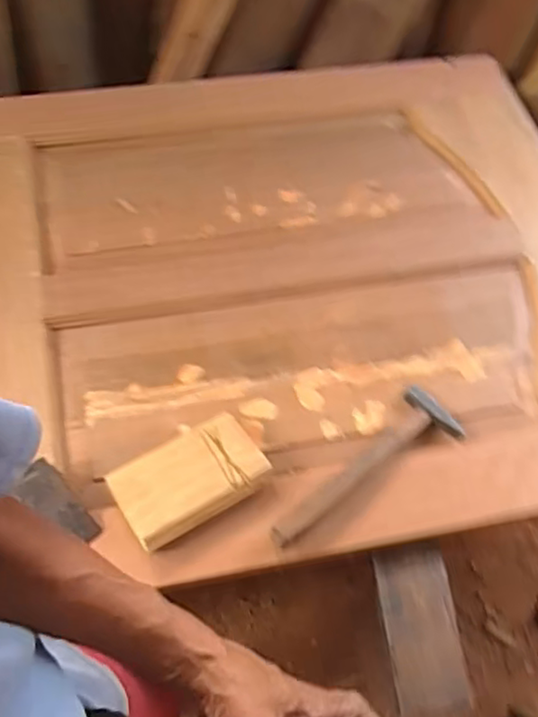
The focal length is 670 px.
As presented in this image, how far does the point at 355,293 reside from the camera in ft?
3.123

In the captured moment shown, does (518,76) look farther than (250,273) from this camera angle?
Yes

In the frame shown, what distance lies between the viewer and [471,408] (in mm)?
883

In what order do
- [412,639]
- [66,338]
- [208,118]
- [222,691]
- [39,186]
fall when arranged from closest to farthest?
1. [222,691]
2. [412,639]
3. [66,338]
4. [39,186]
5. [208,118]

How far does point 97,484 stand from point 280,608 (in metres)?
0.729

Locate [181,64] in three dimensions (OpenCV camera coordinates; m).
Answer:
(-0.158, -0.527, 1.219)

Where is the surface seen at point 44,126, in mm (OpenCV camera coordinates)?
(-345, -356, 1031)

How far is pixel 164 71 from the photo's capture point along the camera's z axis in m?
1.221

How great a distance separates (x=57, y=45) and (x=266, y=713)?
3.714 feet

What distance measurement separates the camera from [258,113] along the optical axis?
1.131m

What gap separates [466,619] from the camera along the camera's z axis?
138.9 centimetres

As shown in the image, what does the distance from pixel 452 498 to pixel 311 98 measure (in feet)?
2.355

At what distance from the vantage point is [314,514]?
0.735 meters

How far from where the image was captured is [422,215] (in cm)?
103.6

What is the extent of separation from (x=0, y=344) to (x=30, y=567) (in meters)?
0.476

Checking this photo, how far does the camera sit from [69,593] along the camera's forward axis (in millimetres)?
461

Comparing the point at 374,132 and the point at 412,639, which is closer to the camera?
the point at 412,639

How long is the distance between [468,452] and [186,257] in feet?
1.549

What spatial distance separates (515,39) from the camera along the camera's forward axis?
4.190 feet

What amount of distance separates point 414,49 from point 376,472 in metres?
0.847

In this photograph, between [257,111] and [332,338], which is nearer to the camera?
[332,338]

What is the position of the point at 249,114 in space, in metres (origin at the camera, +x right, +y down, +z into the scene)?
(-0.034, -0.403, 1.126)

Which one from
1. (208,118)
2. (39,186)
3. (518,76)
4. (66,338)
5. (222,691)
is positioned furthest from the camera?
(518,76)
